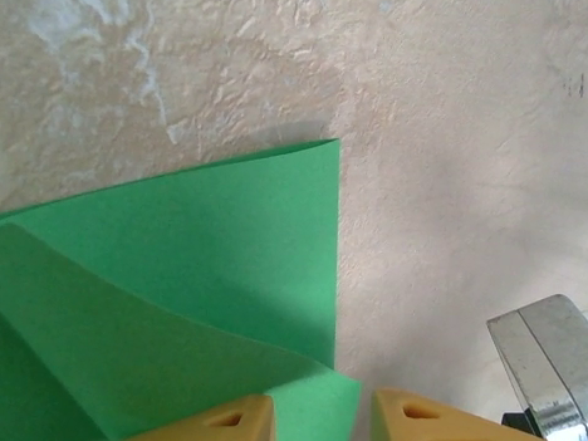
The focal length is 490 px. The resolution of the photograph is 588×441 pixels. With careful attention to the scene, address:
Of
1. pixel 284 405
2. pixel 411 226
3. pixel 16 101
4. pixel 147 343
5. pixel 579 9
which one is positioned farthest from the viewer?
pixel 579 9

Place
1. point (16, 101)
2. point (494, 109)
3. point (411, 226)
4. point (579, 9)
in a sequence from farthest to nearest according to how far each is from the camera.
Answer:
point (579, 9) → point (494, 109) → point (411, 226) → point (16, 101)

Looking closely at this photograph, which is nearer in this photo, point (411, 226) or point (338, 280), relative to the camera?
point (338, 280)

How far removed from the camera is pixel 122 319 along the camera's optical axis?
8.5 cm

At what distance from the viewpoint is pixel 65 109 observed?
0.073m

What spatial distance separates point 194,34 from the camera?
0.276 feet

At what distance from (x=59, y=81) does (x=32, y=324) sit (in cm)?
3.7

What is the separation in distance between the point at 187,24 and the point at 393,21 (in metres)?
0.059

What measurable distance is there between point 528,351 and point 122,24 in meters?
0.115

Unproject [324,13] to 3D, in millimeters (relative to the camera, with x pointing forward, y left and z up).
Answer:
(104, -7, 44)

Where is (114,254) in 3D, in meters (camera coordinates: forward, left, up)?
(0.082, 0.030, -0.006)

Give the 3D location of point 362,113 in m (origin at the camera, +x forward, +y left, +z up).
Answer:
(0.120, -0.017, 0.026)

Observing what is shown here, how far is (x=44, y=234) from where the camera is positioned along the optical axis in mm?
74

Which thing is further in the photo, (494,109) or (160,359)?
(494,109)

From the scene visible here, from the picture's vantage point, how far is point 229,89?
92 mm

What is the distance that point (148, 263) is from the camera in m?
0.087

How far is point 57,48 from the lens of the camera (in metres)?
0.070

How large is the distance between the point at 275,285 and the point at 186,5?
0.194 ft

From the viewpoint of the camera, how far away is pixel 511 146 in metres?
0.190

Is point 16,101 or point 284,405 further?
point 284,405

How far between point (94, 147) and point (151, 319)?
1.25 inches

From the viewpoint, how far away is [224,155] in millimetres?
95

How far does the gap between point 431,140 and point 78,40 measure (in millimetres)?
104
